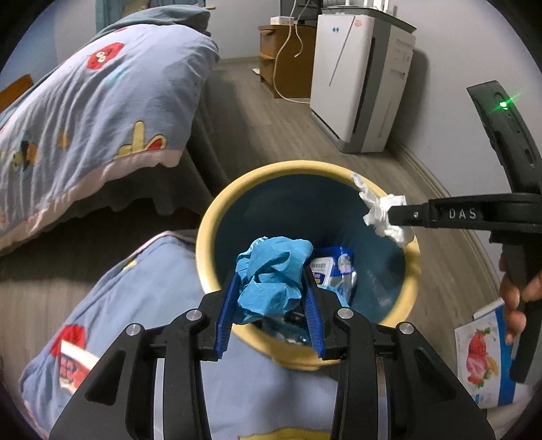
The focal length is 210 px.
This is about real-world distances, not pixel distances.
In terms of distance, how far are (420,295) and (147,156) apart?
639 mm

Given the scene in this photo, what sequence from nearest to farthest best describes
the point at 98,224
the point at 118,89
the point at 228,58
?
1. the point at 118,89
2. the point at 98,224
3. the point at 228,58

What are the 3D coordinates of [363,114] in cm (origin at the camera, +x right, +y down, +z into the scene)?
(33.6, -39.8, 63.1)

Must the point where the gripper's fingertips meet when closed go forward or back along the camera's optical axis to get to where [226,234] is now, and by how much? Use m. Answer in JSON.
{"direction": "forward", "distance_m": 0.121}

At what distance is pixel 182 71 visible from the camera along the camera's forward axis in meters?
0.19

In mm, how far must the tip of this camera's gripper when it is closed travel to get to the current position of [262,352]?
77

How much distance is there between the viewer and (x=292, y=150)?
30.08 inches

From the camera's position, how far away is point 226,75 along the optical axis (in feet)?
5.12

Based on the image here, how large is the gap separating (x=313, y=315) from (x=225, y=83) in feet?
5.93

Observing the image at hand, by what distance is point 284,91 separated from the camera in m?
1.09

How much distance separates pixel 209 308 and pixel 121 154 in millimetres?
229

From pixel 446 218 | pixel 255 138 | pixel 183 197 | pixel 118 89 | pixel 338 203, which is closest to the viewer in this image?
pixel 446 218

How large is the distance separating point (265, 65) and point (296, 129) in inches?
26.59

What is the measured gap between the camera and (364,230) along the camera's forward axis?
0.996 feet

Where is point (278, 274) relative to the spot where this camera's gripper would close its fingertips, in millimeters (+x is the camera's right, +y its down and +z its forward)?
(4, -10, -30)

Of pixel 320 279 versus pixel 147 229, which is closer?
pixel 320 279

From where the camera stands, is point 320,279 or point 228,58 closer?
point 320,279

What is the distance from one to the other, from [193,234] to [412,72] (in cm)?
93.5

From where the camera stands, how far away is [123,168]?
209mm

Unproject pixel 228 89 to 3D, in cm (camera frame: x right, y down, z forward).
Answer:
(-30.5, -96.2, 125.6)

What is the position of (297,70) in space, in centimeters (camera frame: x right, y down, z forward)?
(15.4, -89.1, 97.3)

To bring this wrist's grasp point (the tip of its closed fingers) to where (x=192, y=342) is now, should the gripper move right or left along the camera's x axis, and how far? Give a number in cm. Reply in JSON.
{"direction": "left", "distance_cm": 2.7}

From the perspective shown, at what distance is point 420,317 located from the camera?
0.39m

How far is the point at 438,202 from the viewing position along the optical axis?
8.8 cm

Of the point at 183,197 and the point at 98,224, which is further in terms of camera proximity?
the point at 98,224

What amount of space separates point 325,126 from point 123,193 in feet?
2.73

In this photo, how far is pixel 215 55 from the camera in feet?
0.76
